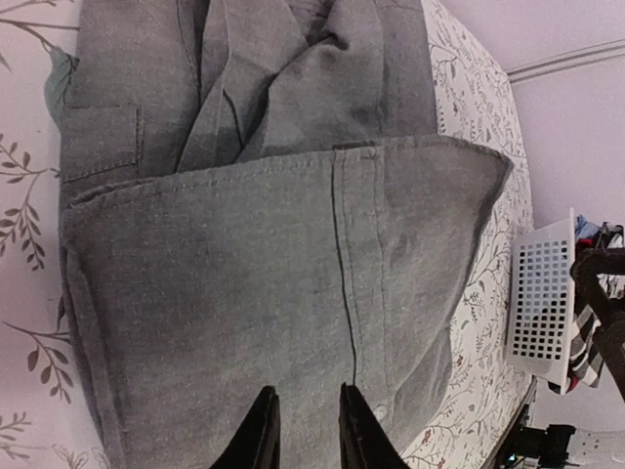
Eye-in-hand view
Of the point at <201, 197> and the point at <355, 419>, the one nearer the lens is the point at <355, 419>.
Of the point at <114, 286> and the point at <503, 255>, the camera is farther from the point at <503, 255>.
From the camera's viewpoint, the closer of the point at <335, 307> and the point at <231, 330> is the point at <231, 330>.
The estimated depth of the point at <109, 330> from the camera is 9.8 cm.
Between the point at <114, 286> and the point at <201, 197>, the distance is 4.4 cm.
